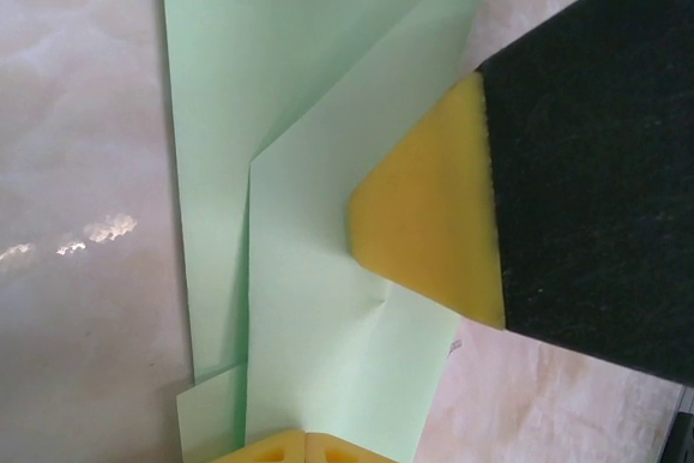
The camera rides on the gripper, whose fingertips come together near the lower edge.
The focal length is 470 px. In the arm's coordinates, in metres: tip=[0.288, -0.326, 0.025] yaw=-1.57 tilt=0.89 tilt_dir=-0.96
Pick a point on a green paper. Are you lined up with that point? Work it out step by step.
Green paper: pixel (349, 348)
Spot straight below the gripper: (273, 443)
Gap right in the picture ≈ 0.023 m
Gap up in the picture ≈ 0.019 m
Picture right, in the arm's axes = (cos(yaw), sin(yaw)) = (cos(-1.57), sin(-1.57)) = (0.001, -1.000)
Picture up, in the arm's axes = (-sin(yaw), cos(yaw)) = (1.000, 0.001)
Move = gap right × picture right + gap up × picture up = 0.023 × (0.001, -1.000) + 0.019 × (1.000, 0.001) = (0.019, -0.023) m
Goal = tip + move = (0.288, -0.326) + (0.019, -0.023) = (0.307, -0.349) m
Distance to move = √(0.019² + (-0.023)²) = 0.030 m
Lined up (within 0.02 m)? 0.030 ≥ 0.02, so no
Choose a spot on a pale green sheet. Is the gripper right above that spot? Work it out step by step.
Pale green sheet: pixel (255, 66)
Spot straight below the gripper: (273, 443)
Gap right in the picture ≈ -0.006 m
Gap up in the picture ≈ 0.079 m
Picture right, in the arm's axes = (cos(yaw), sin(yaw)) = (cos(-1.57), sin(-1.57)) = (0.001, -1.000)
Picture up, in the arm's axes = (-sin(yaw), cos(yaw)) = (1.000, 0.001)
Move = gap right × picture right + gap up × picture up = -0.006 × (0.001, -1.000) + 0.079 × (1.000, 0.001) = (0.079, 0.006) m
Goal = tip + move = (0.288, -0.326) + (0.079, 0.006) = (0.367, -0.320) m
Distance to move = √(0.079² + 0.006²) = 0.079 m
Lined up (within 0.02 m)? 0.079 ≥ 0.02, so no
